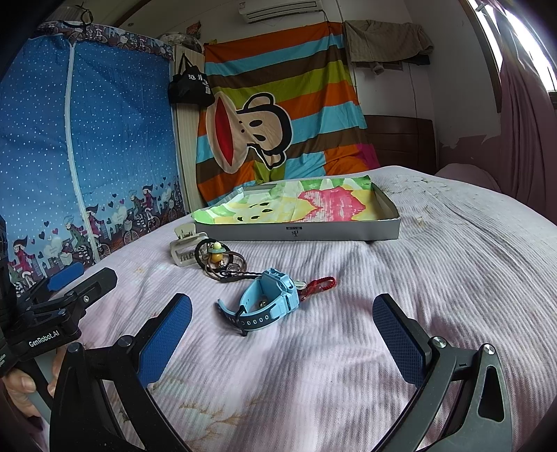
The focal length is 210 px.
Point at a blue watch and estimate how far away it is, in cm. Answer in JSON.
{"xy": [260, 298], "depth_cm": 22.9}
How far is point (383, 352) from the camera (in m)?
0.14
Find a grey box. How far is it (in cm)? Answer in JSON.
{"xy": [378, 229], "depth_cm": 29.1}
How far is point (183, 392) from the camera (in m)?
0.12
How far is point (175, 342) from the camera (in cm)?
8.3
